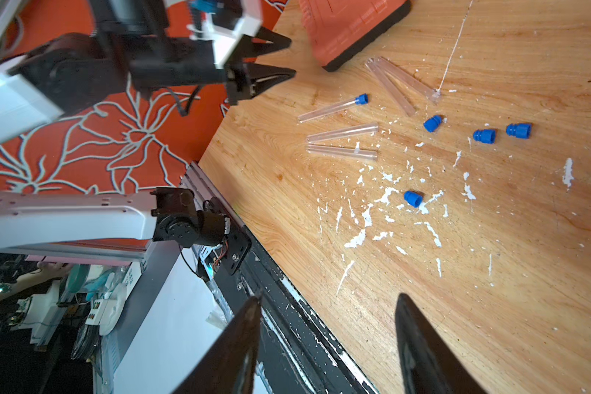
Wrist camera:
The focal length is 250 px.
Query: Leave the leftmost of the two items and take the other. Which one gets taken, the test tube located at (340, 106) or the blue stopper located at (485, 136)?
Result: the blue stopper
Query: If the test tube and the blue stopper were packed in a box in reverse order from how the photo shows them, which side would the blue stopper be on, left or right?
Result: left
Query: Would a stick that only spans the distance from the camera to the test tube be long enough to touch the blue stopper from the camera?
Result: yes
